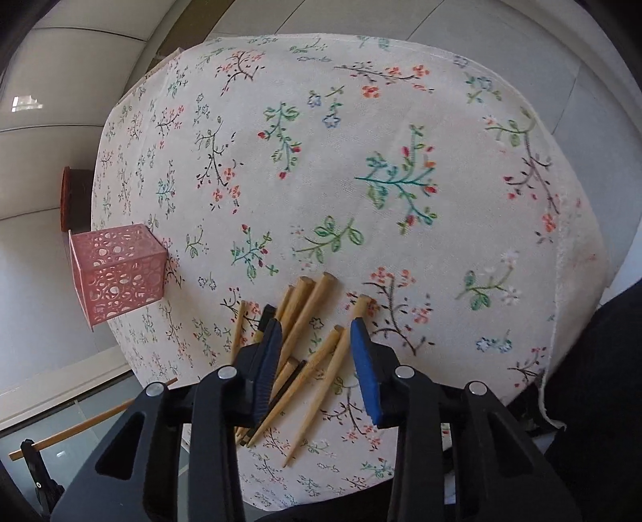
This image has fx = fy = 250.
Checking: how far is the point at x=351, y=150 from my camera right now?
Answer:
About 12.5 centimetres
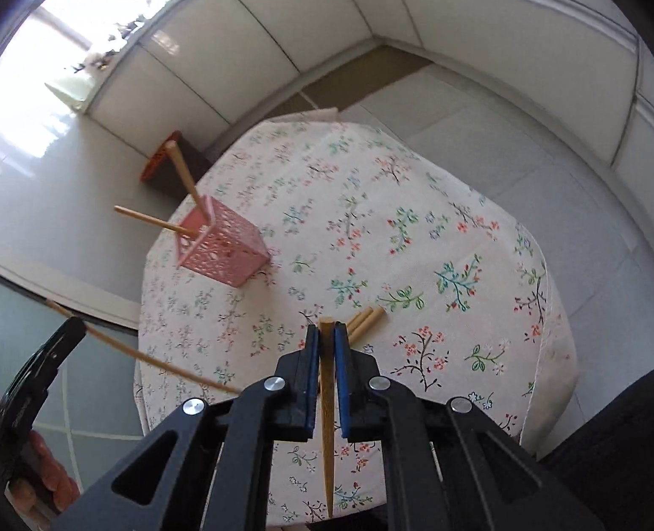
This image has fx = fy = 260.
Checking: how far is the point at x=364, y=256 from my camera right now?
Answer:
About 26.8 centimetres
